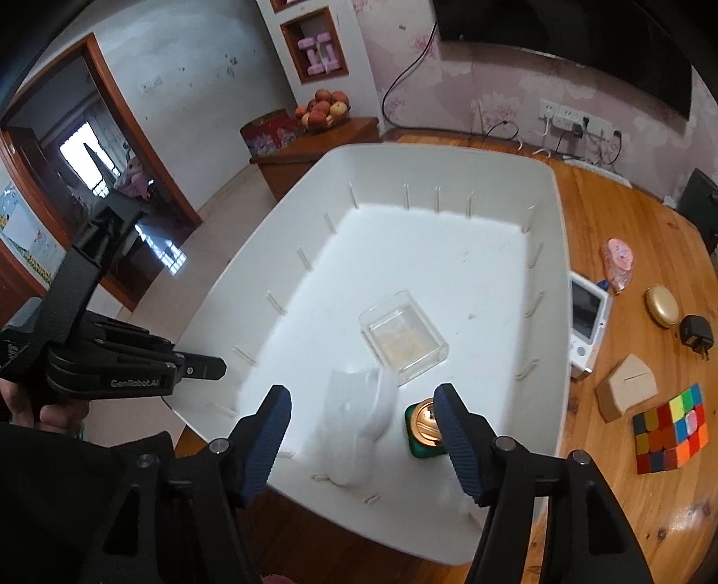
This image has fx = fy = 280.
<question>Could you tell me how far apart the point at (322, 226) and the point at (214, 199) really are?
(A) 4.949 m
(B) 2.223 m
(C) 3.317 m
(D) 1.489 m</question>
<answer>(B)</answer>
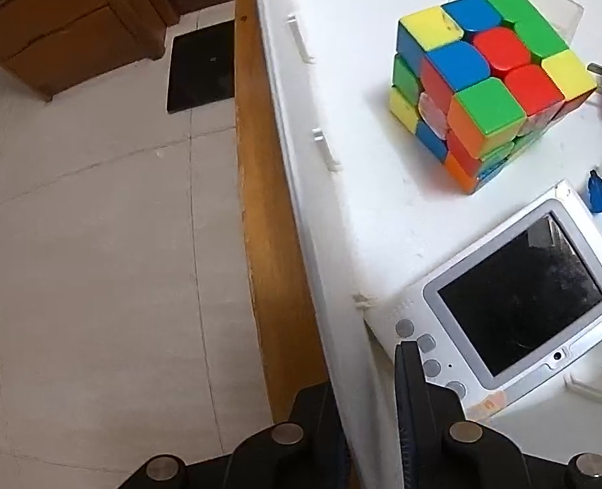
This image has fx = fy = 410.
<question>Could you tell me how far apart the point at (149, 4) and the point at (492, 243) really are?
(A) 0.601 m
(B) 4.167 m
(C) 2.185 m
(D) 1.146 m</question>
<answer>(D)</answer>
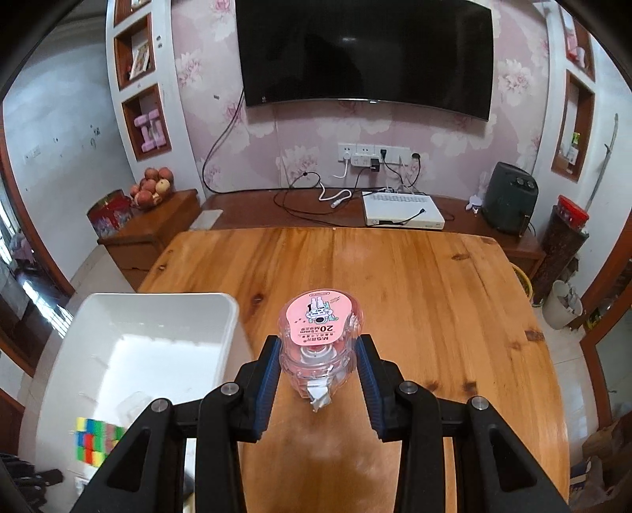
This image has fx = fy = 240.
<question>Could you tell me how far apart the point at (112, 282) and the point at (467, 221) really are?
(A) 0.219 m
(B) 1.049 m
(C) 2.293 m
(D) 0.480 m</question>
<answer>(C)</answer>
